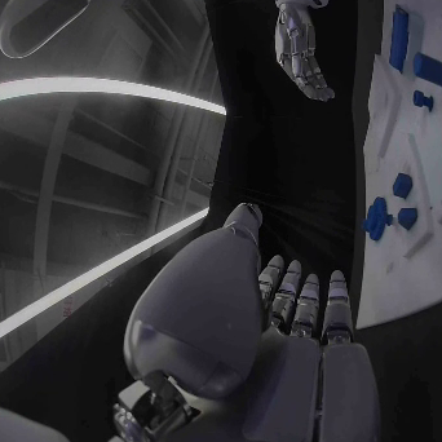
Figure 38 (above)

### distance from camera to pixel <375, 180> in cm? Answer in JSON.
{"answer_cm": 23.0}

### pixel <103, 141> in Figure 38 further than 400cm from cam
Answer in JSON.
{"answer": false}

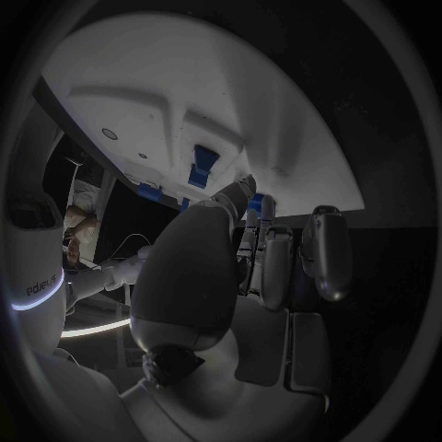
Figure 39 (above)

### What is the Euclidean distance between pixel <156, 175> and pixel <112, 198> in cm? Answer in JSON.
{"answer_cm": 147.9}

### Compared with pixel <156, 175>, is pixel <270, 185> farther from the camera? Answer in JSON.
{"answer": false}

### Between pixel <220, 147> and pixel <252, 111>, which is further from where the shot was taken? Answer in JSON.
{"answer": "pixel <220, 147>"}

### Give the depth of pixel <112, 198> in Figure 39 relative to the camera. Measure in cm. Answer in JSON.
{"answer_cm": 111.0}

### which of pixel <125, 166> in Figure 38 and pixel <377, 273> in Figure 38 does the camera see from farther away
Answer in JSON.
{"answer": "pixel <125, 166> in Figure 38"}

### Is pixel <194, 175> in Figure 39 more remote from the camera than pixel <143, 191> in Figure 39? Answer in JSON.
{"answer": false}

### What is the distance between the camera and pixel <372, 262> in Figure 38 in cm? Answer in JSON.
{"answer_cm": 19.9}

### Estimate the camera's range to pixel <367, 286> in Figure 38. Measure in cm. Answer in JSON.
{"answer_cm": 20.2}

